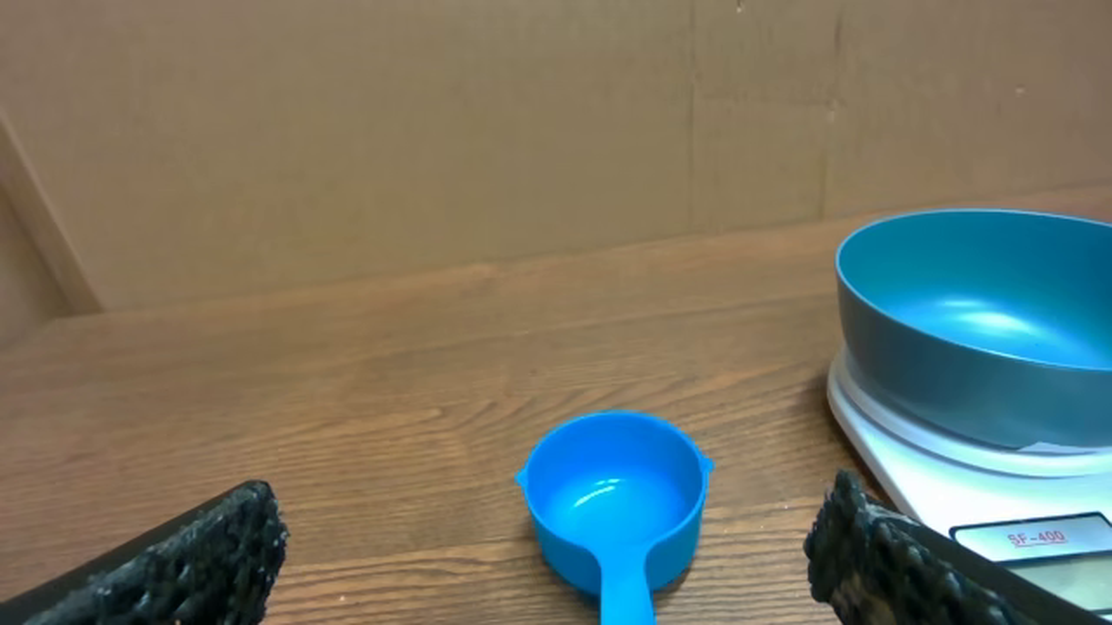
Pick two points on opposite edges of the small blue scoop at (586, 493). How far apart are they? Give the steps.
Actual span ≈ 8.8 cm
Opposite edges: (529, 459), (692, 557)
Span in the image = √((692 − 529)² + (557 − 459)²) = 190 px
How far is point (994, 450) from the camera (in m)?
0.264
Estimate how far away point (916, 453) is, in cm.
28.8
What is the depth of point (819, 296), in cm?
47.9
